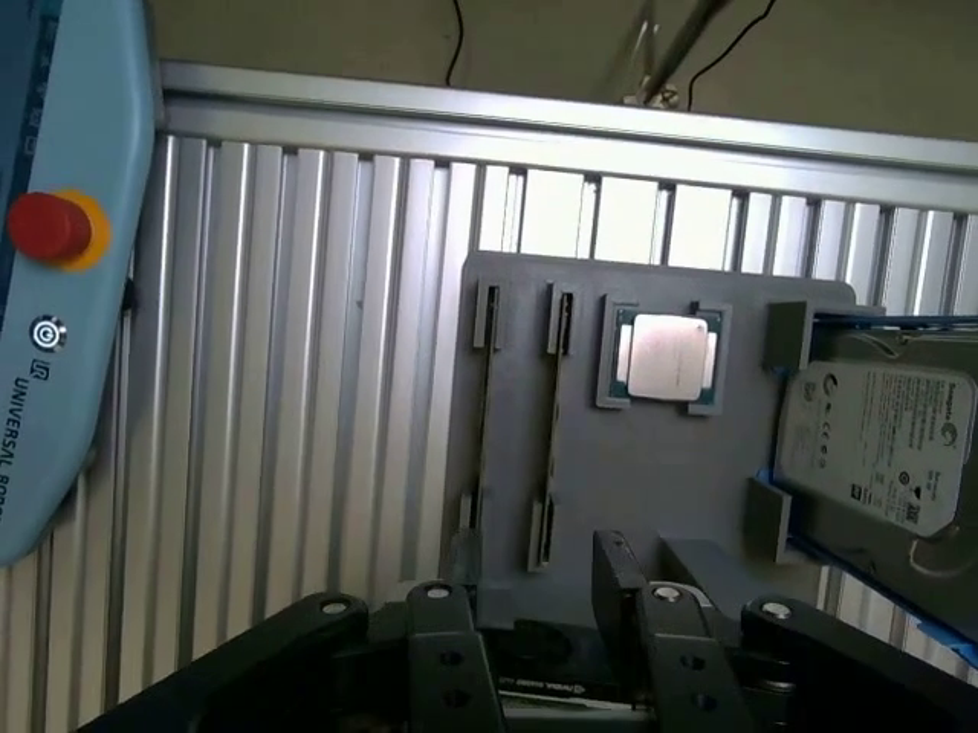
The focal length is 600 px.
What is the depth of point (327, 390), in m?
0.327
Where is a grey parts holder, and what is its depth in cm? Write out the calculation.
Location: (547, 466)
Edge pixels: (451, 436), (768, 461)
Size in pixels = √((768 − 451)² + (461 − 436)²) = 318 px
True size ≈ 17.1 cm
Distance from the camera = focal length × true size / size in pixels = 600 × 17.1 / 318 = 32.3 cm
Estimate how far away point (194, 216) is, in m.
0.321
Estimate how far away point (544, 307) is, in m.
0.315
